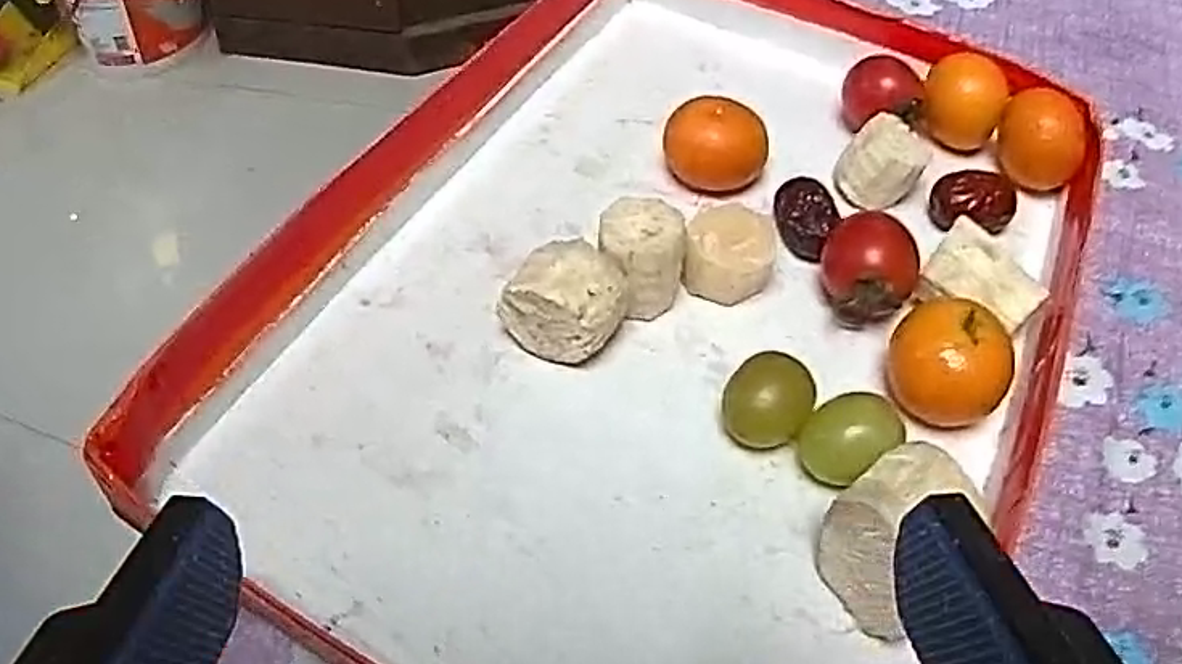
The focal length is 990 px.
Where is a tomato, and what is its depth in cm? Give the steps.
Pixel: (869, 266)
Endpoints: (870, 213), (870, 322)
Span in pixels = 322 - 213 = 109 px
Physical span: about 3.1 cm
Depth = focal length * physical span / span in pixels = 990 * 3.1 / 109 = 28.2 cm
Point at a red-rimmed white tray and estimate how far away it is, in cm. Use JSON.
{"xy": [547, 555], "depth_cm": 23.0}
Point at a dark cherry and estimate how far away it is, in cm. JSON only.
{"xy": [806, 214], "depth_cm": 29.7}
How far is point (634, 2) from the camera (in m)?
0.41
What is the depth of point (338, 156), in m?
1.60
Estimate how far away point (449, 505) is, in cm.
23.9
